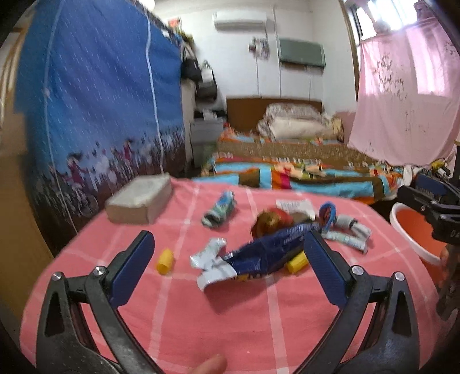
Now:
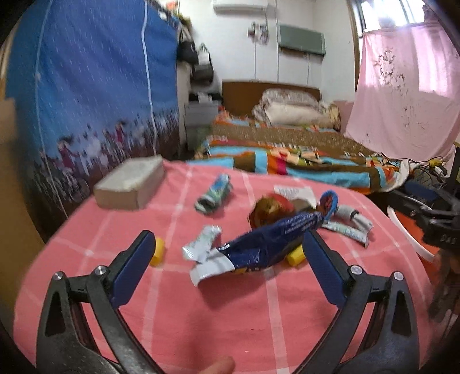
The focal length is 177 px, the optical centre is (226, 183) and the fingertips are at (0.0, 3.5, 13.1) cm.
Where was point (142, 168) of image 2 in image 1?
[151, 186]
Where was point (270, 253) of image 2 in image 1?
[270, 262]
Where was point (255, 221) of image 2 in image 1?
[257, 234]
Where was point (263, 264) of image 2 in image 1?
[263, 271]
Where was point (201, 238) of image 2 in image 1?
[207, 249]
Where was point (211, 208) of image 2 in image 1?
[217, 223]
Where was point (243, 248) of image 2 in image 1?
[245, 257]
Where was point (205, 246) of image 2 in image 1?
[211, 255]
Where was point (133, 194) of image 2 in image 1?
[144, 210]
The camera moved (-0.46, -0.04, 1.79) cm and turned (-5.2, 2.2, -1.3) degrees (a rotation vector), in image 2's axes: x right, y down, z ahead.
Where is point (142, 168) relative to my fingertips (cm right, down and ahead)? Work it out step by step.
Match in image 1: (151, 186)
Lens distortion: small
Without the rotation = (151, 186) rotated by (5.2, -2.2, 1.3) degrees = (143, 168)
Shift in x = 143 - 142 = 1 px, too small to triangulate
Depth ≈ 28.8 cm
Right of the camera ≈ -14.9 cm
Down from the camera ≈ -2.6 cm
Offset = (right, down, depth) - fingertips = (-14.9, -2.6, 28.8) - (0.0, 3.5, 13.1) = (-14.9, -6.1, 15.7) cm
Between the fingers? no
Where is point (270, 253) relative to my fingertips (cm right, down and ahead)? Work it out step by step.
Match in image 1: (270, 262)
Lens distortion: small
Without the rotation = (270, 262) rotated by (5.2, -2.2, 1.3) degrees = (260, 244)
Shift in x = 260 - 270 = -10 px
Pixels from centre = 260 - 226 = 34 px
Depth = (focal length × move right - pixels from centre × move ahead) / shift = (177 × (-0.46) - 34 × 1.79) / (-10) = (-81.42 - 60.86) / (-10) = -142.28 / (-10) = 14.2 cm
Right of the camera ≈ 3.8 cm
Down from the camera ≈ 6.1 cm
Offset = (right, down, depth) - fingertips = (3.8, 6.1, 14.2) - (0.0, 3.5, 13.1) = (3.8, 2.6, 1.1) cm
Between the fingers? no
